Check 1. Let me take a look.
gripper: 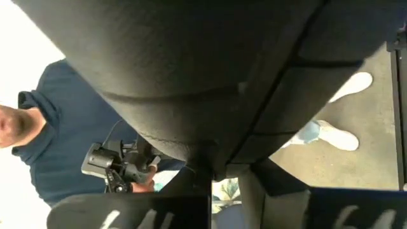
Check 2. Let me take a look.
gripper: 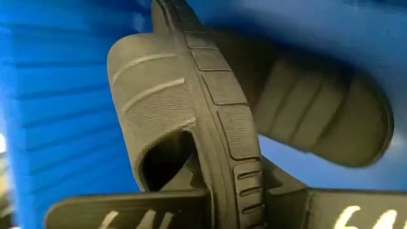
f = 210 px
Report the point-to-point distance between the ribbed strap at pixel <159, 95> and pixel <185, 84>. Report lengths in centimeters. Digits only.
1.2
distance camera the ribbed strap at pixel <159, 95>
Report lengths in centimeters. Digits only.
8.4
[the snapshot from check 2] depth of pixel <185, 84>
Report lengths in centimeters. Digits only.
8.1
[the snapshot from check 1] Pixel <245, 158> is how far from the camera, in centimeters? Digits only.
7.9
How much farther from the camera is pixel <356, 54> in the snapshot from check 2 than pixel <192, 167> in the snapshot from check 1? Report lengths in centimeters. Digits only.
12.1
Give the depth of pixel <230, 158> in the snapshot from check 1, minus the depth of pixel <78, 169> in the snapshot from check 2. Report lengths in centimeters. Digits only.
-20.4
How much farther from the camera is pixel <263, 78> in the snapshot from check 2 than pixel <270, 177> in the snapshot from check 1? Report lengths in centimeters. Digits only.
13.2
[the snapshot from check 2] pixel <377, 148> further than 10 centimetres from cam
yes
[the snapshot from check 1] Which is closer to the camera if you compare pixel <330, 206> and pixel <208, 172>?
pixel <330, 206>
